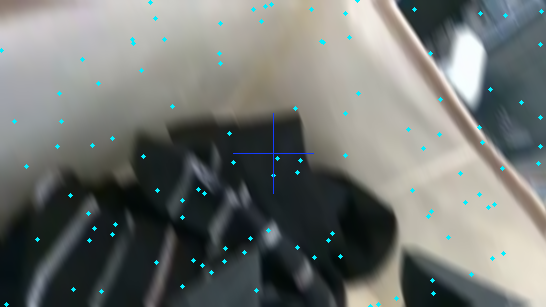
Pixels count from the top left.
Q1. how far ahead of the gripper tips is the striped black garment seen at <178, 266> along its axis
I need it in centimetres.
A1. about 5cm

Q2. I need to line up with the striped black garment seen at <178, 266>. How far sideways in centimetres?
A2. 6cm left

